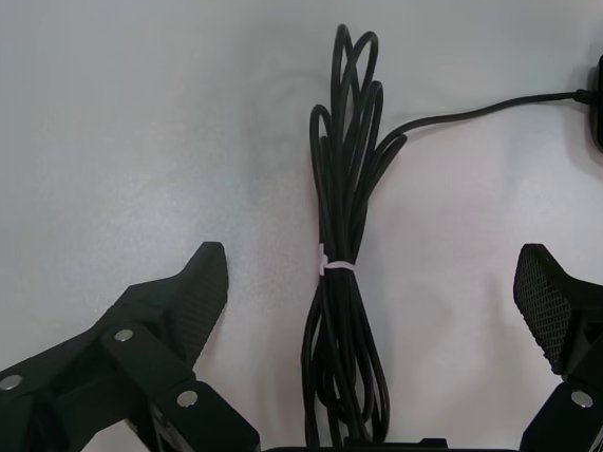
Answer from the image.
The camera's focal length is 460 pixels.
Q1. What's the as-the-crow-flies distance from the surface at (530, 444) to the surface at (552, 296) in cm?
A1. ~6.2 cm

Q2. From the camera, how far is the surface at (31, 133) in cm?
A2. ~18.6 cm

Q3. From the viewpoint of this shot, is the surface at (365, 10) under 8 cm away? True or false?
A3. False

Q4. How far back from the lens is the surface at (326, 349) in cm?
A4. ~15.7 cm

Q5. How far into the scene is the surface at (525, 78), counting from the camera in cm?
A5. ~20.2 cm

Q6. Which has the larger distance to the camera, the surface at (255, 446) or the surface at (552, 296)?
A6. The surface at (552, 296)

